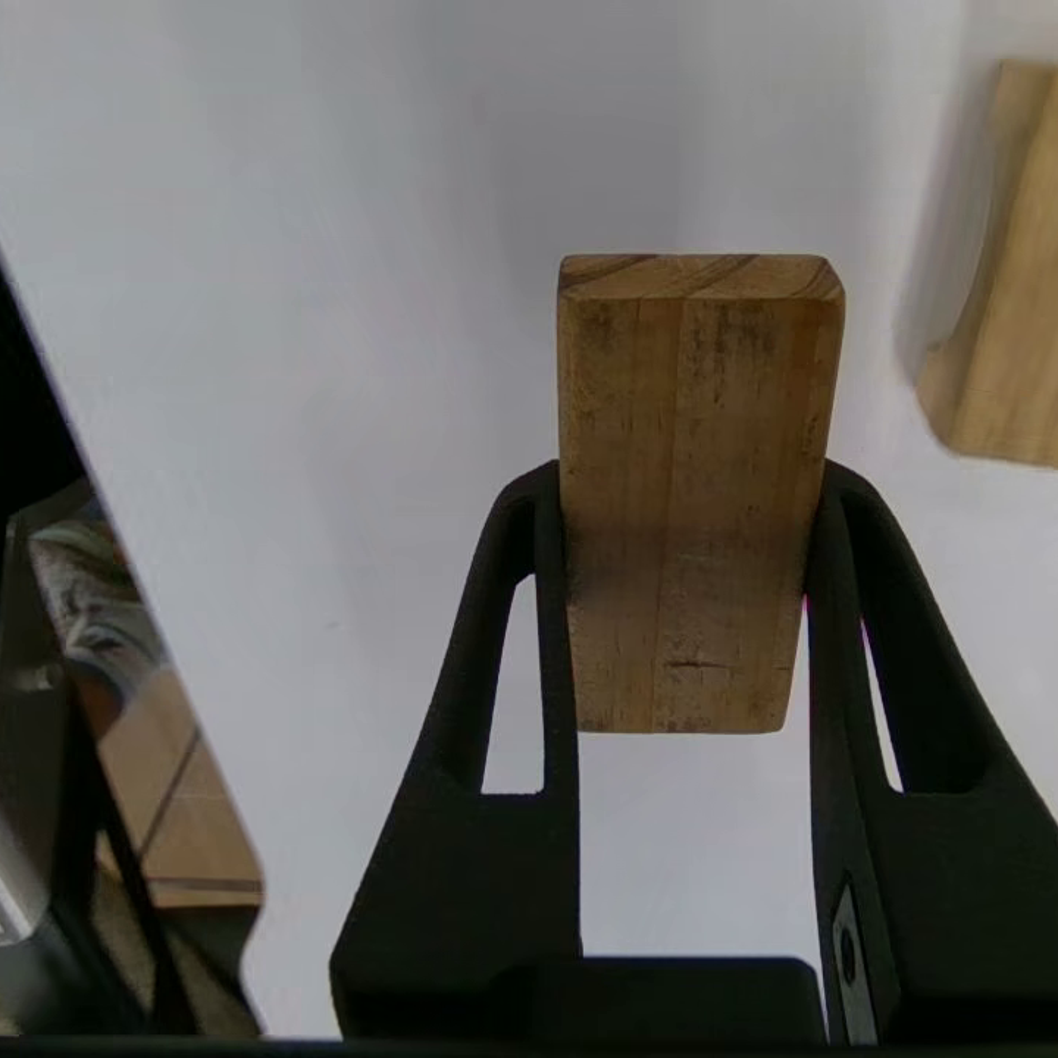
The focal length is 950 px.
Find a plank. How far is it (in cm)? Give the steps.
Location: (697, 335)
Edges: (560, 493), (817, 493)
Apparent size = 817 - 560 = 257 px
Physical size ~ 3.2 cm
Depth = focal length * physical size / apparent size = 950 * 3.2 / 257 = 11.8 cm
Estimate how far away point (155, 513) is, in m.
0.250
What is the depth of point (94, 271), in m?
0.219
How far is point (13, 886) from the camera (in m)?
0.292
